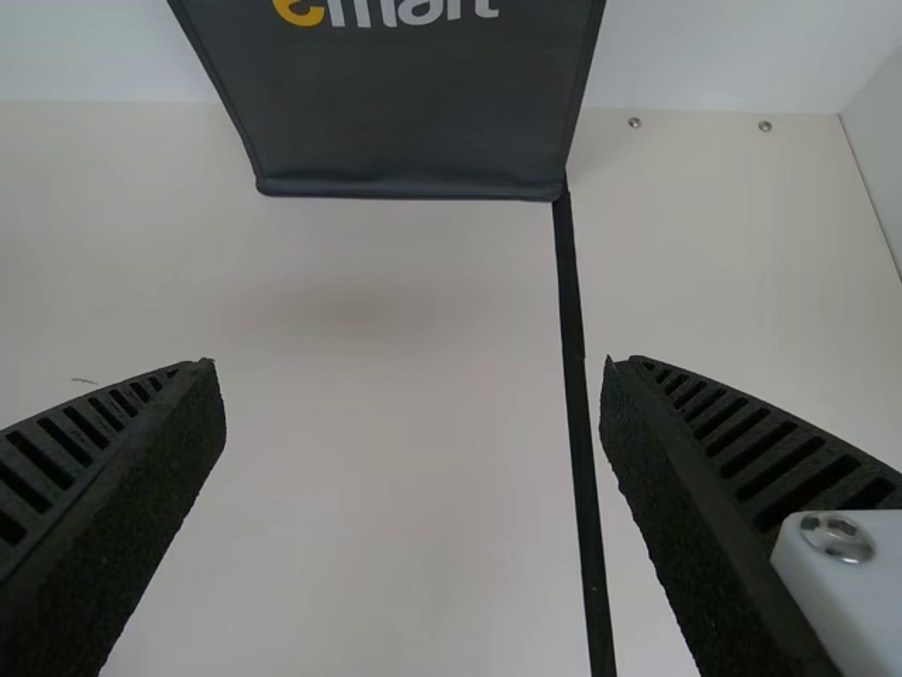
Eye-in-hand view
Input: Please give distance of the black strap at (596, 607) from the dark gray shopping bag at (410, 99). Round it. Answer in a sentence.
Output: The 3D distance between the black strap at (596, 607) and the dark gray shopping bag at (410, 99) comes to 0.41 m.
